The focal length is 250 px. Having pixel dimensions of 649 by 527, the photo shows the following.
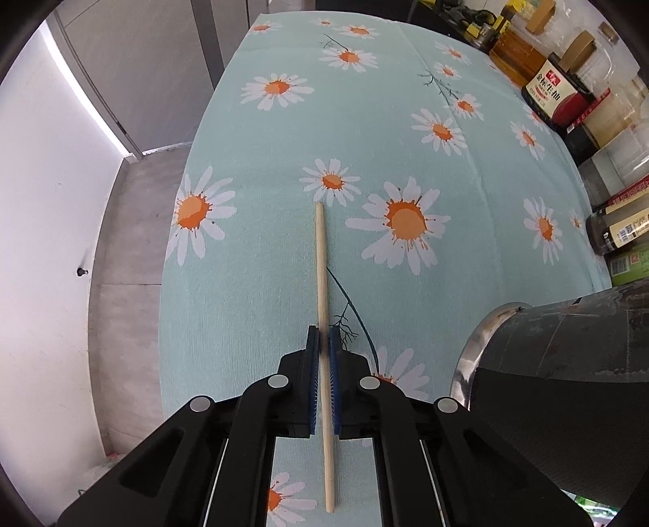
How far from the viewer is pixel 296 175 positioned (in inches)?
5.94

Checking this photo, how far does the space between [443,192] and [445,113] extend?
0.330 feet

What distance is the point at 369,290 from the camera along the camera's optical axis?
138mm

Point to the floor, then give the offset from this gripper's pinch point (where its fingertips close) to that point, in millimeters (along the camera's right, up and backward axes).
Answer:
(130, 243), offset (-1002, 175, -861)

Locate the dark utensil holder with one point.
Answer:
(560,349)

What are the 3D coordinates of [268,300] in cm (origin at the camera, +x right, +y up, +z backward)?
(-3.1, -1.6, -13.2)

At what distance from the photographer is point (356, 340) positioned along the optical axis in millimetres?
131

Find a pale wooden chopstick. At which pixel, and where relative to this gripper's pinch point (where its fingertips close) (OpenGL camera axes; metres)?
(321, 260), offset (-0.002, 0.041, -0.009)

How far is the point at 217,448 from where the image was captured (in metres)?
0.058

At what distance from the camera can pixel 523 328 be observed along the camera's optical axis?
103 mm

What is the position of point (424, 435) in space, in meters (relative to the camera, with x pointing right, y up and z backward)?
(0.031, -0.051, -0.062)

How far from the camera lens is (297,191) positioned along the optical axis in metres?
0.148

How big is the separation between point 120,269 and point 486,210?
1.410m

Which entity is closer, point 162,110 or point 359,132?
point 359,132

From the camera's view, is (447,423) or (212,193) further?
(212,193)

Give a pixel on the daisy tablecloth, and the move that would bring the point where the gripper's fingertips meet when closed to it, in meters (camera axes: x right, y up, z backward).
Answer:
(284, 134), offset (-0.030, 0.133, -0.028)

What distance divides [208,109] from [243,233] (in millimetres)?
128

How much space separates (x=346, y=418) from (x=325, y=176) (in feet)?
0.446

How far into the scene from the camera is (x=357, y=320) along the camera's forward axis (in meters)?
0.133

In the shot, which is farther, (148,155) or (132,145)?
(148,155)

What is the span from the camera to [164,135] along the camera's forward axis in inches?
39.60
